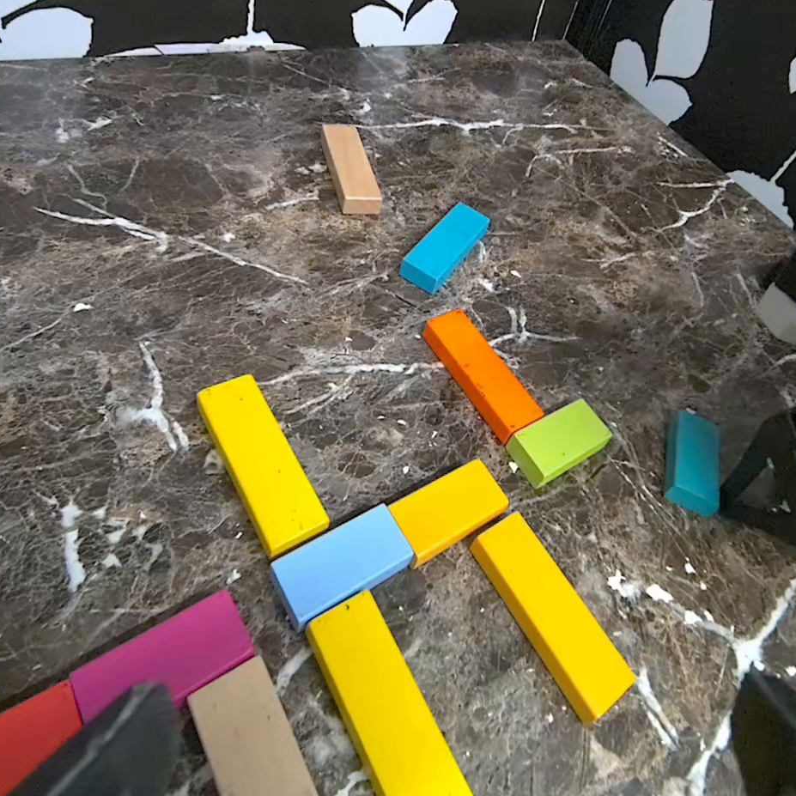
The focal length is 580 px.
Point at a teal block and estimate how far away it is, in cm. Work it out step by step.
Pixel: (692, 462)
Opposite edges: (690, 511), (696, 414)
Size in pixels = sqrt((696 - 690)^2 + (511 - 414)^2) = 97 px
Real size: about 6.4 cm
Depth = focal length * real size / size in pixels = 580 * 6.4 / 97 = 38.3 cm
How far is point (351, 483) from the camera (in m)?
0.306
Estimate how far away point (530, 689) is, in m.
0.267
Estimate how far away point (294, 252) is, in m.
0.398
